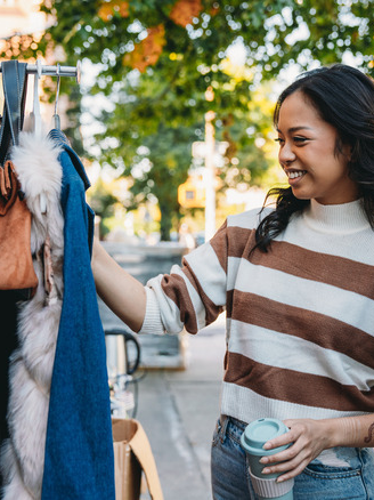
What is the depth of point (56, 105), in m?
1.619
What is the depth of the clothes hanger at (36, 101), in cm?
156.3
